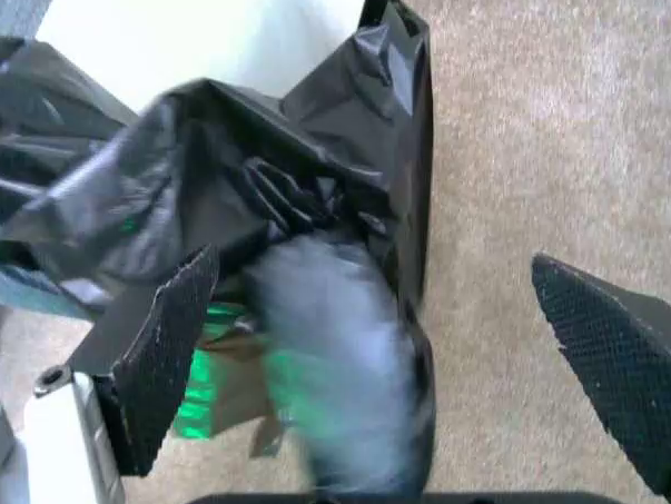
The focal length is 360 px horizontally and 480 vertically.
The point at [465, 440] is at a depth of 14 inches.
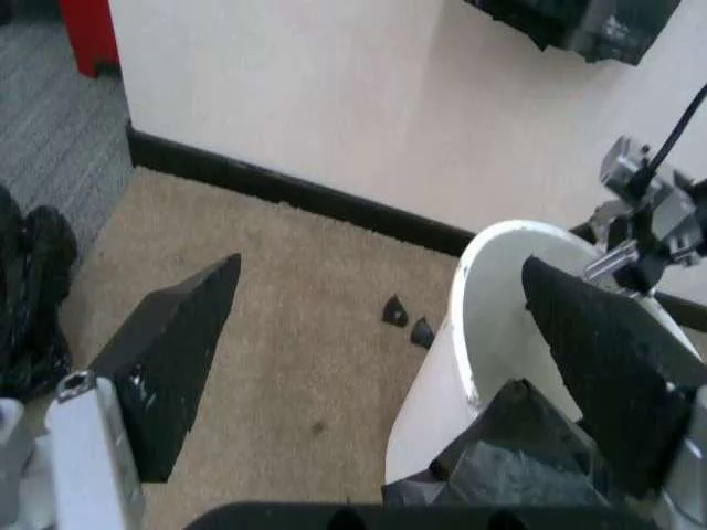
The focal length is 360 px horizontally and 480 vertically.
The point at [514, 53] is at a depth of 19 inches.
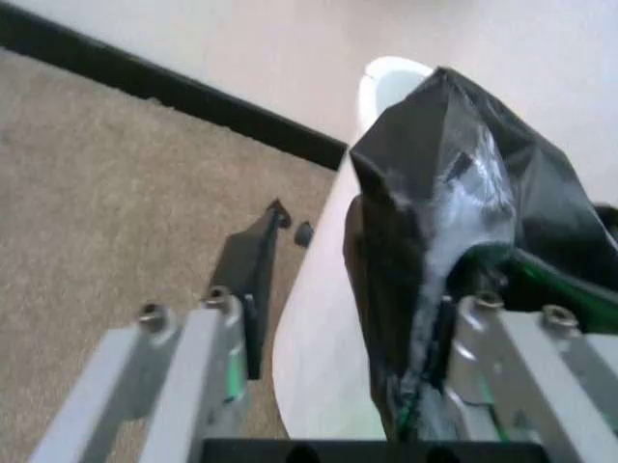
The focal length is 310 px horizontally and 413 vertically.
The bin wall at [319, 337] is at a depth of 11 inches.
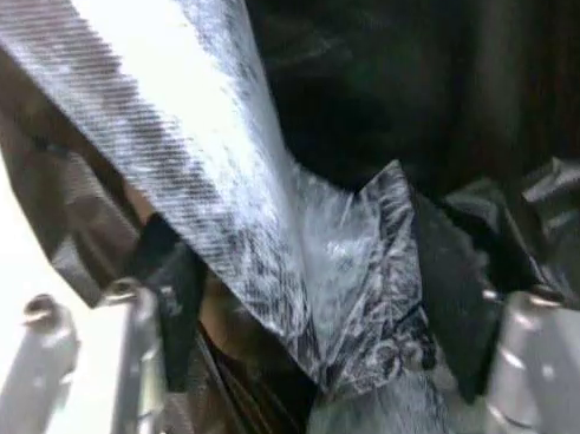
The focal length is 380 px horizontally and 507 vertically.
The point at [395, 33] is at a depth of 6 inches.
